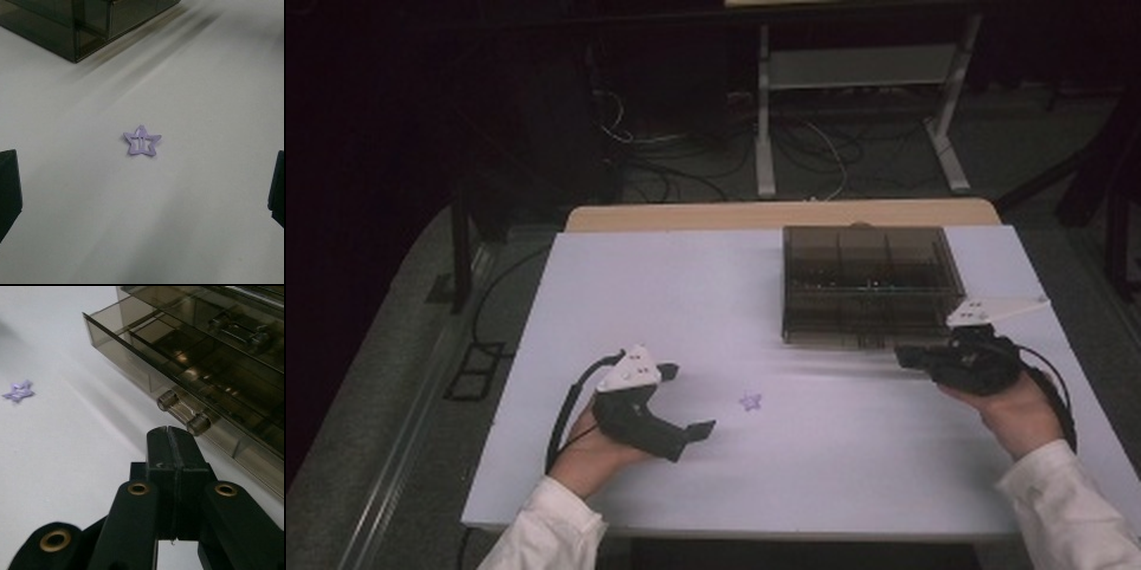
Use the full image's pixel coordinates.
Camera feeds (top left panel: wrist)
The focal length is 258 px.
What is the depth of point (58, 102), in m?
0.22
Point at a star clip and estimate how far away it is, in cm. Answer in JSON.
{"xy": [142, 143], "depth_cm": 19.4}
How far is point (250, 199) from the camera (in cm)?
17.3
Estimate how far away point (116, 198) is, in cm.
16.3
